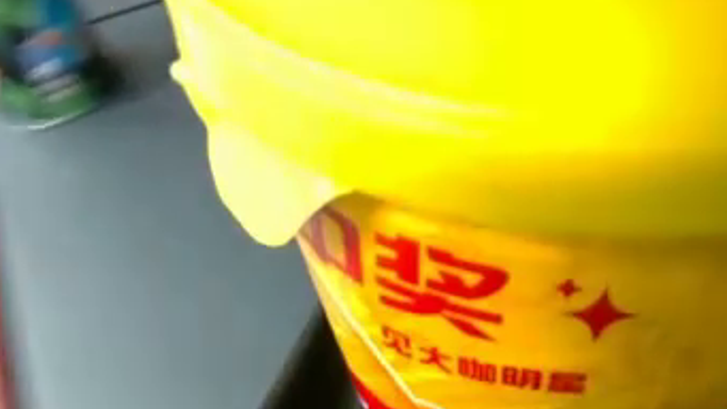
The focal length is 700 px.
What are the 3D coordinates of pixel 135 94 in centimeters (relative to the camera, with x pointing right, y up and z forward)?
(-12.1, 5.9, 41.2)

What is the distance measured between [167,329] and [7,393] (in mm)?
61

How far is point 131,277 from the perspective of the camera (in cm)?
32.2

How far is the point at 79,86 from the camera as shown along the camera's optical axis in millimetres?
398

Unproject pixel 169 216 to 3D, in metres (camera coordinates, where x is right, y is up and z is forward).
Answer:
(-0.088, -0.006, 0.345)

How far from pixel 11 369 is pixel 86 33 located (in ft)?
0.59

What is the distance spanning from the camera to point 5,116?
411 millimetres

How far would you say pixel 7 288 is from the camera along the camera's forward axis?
326 millimetres

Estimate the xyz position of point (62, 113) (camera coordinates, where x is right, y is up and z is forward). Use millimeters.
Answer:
(-154, 46, 399)

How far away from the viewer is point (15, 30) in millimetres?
363

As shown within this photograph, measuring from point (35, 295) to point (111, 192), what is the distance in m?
0.06

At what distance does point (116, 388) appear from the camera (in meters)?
0.28

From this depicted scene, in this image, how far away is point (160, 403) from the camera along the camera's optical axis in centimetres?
27.7

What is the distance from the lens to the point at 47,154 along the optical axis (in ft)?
1.27

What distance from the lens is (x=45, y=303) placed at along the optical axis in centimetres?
31.8
